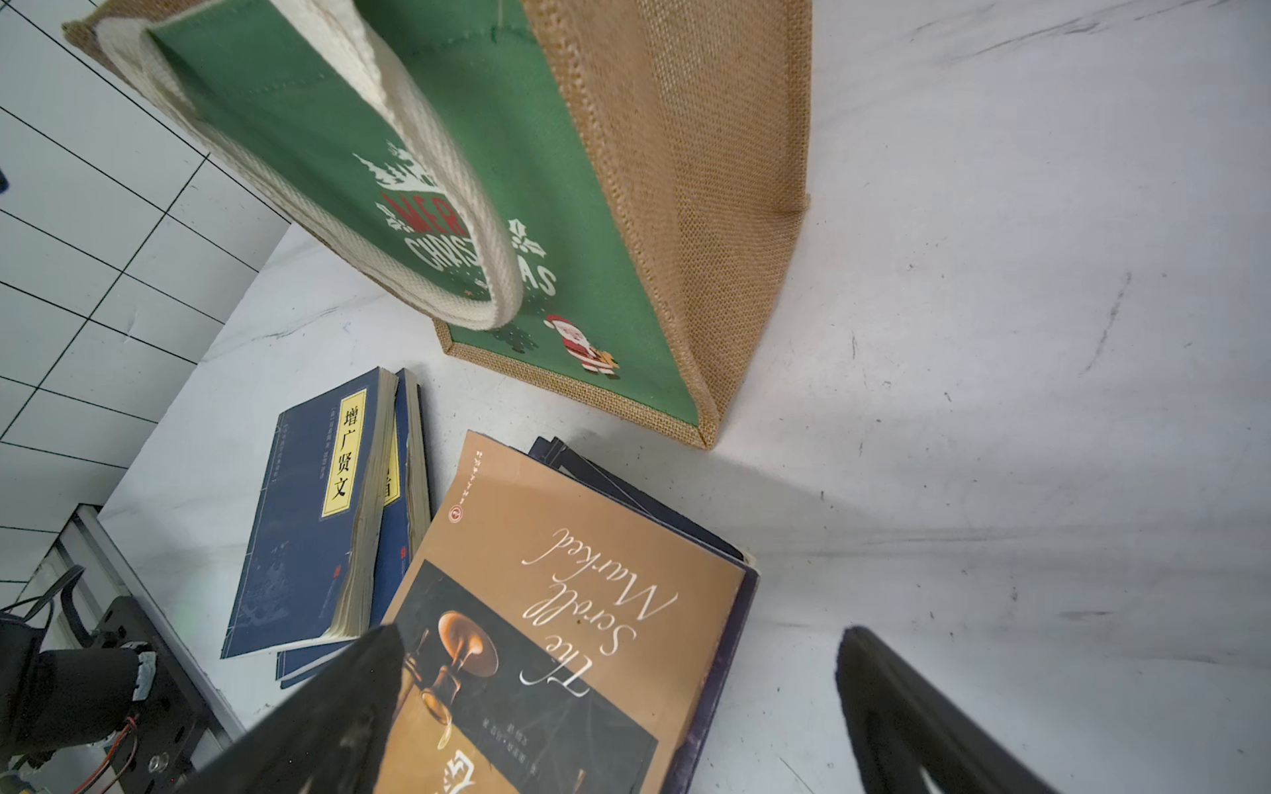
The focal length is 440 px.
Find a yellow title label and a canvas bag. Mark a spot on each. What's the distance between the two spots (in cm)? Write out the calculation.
Yellow title label: at (351, 420), depth ≈ 35.3 cm
Canvas bag: at (549, 163), depth ≈ 14.5 cm
Difference in the image plane ≈ 20.9 cm
Depth difference = 35.3 - 14.5 = 20.8 cm
Total distance = sqrt(difference in the image plane^2 + depth difference^2) = sqrt(20.9^2 + 20.8^2) = 29.5 cm
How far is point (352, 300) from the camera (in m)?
0.48
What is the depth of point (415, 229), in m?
0.24
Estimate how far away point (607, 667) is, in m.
0.17
